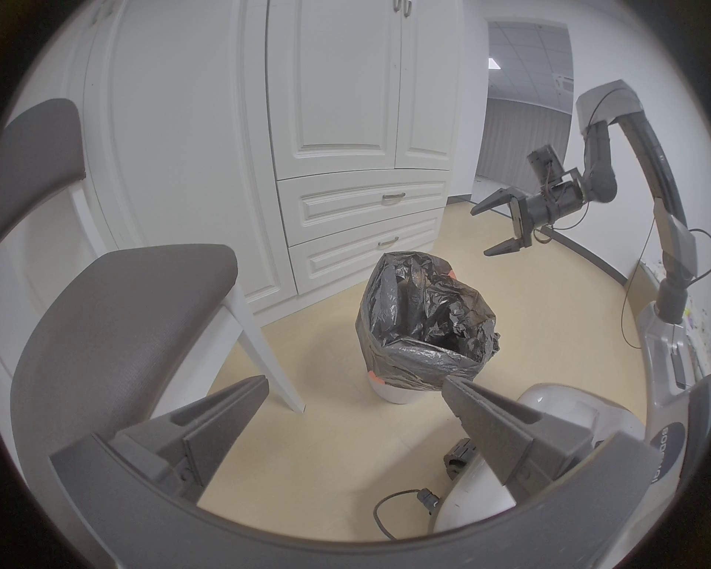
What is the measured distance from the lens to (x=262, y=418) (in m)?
0.39

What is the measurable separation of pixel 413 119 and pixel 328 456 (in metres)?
0.99

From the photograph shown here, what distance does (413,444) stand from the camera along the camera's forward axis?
357 millimetres

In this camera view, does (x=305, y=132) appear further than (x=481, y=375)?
No

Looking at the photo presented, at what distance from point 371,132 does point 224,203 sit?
0.44 m

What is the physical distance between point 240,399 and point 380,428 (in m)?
0.45

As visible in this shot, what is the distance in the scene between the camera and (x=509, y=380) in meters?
0.45

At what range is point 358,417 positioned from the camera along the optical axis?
414mm

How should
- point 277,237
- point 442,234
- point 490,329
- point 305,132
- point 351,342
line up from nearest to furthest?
point 490,329 → point 305,132 → point 277,237 → point 351,342 → point 442,234

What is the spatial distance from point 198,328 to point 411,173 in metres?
0.76

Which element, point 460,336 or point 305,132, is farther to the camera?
point 305,132

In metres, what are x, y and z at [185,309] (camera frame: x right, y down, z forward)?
(-0.117, 0.017, 0.105)

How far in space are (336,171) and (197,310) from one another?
0.49m

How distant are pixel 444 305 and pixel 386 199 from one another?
0.43m

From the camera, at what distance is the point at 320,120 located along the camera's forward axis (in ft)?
1.22

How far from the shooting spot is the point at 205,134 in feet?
0.83

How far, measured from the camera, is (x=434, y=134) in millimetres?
592

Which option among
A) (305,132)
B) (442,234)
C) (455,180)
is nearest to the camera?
(305,132)

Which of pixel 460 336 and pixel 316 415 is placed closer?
pixel 460 336

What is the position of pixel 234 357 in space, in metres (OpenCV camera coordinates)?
(-0.377, 0.228, 0.519)

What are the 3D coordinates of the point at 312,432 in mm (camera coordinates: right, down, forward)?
(-101, 350, 380)

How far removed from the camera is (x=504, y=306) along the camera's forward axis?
2.306ft

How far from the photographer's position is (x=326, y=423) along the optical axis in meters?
0.40
